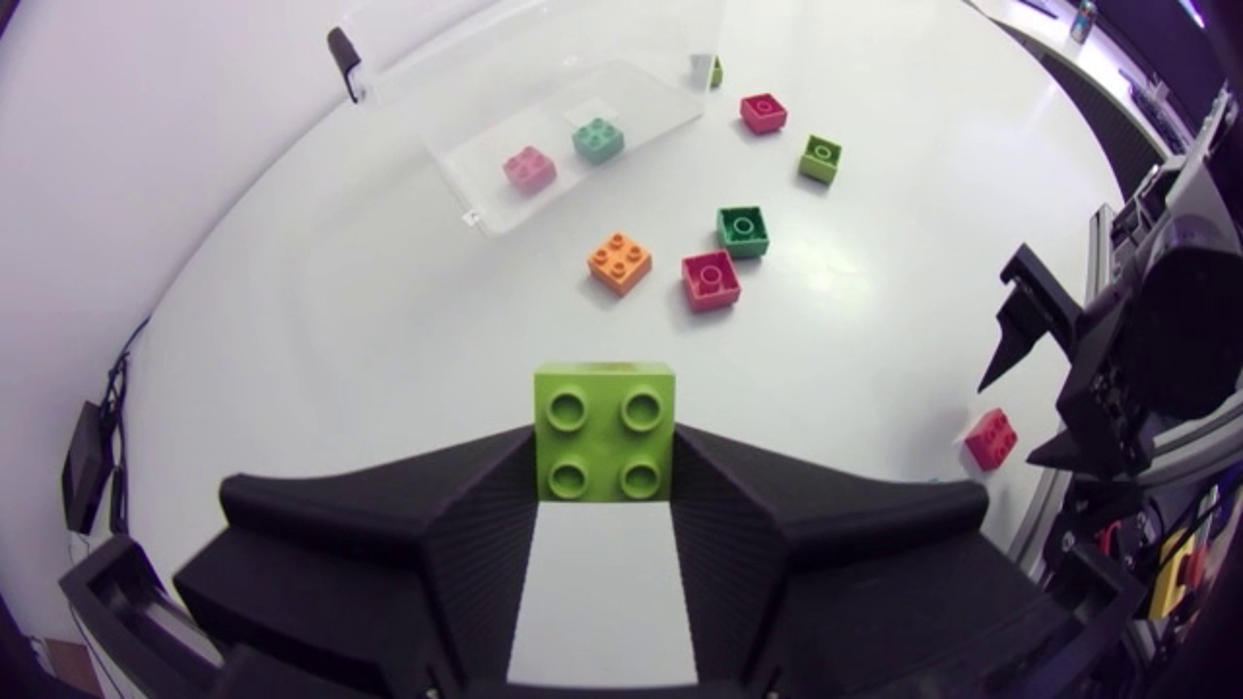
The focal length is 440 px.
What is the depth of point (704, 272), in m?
0.281
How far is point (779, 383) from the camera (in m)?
0.263
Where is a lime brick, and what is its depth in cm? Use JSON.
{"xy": [604, 432], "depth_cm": 9.6}
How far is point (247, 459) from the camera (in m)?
0.288
